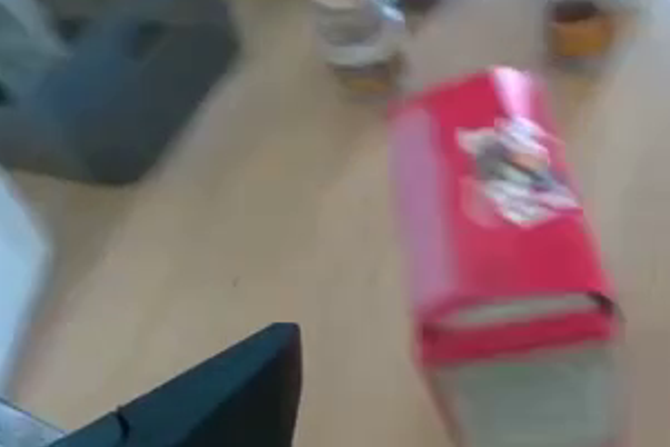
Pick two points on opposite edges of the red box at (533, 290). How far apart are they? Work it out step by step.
True span ≈ 3.7 cm
Endpoints: (416, 327), (601, 270)
Span in pixels = √((601 - 416)² + (327 - 270)²) = 194 px
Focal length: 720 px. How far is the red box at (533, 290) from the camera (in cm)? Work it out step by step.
Depth = focal length × true span / span in pixels = 720 × 3.7 / 194 = 13.7 cm
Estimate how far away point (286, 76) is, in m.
0.397
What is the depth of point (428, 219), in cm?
15.1
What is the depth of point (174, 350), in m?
0.301
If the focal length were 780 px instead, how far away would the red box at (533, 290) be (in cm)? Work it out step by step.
Depth = focal length × true span / span in pixels = 780 × 3.7 / 194 = 14.9 cm
